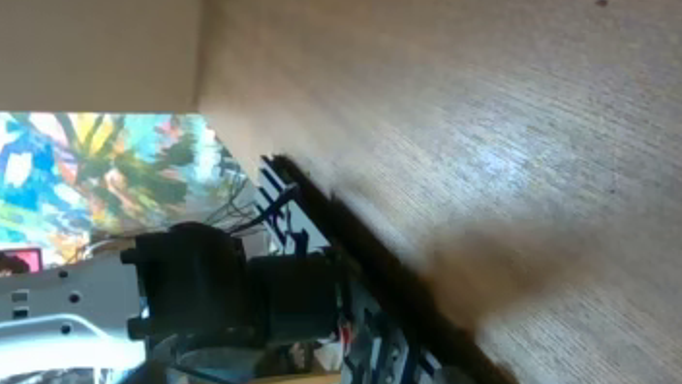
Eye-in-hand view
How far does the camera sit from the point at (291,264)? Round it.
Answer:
about 44 centimetres
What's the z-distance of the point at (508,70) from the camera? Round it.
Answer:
about 33 centimetres
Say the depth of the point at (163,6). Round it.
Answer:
about 86 centimetres
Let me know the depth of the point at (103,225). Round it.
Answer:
about 289 centimetres
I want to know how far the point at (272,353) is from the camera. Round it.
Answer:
about 43 centimetres
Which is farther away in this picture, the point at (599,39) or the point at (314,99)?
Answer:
the point at (314,99)
